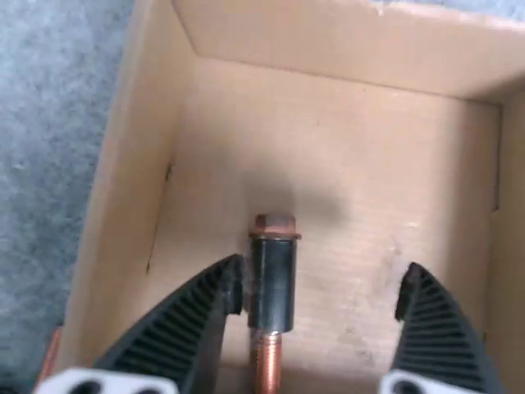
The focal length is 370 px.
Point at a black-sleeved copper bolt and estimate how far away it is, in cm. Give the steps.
Location: (274, 235)
Edge pixels: (250, 303), (293, 304)
Apparent span = √((293 − 250)² + (304 − 303)²) = 43 px
Real span ≈ 1.6 cm
Distance from the camera = focal length × real span ÷ apparent span = 370 × 1.6 ÷ 43 = 13.8 cm
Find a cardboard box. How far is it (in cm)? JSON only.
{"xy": [365, 118], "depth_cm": 16.3}
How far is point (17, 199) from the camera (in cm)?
15.8
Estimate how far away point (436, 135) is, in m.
0.16
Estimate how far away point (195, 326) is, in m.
0.09
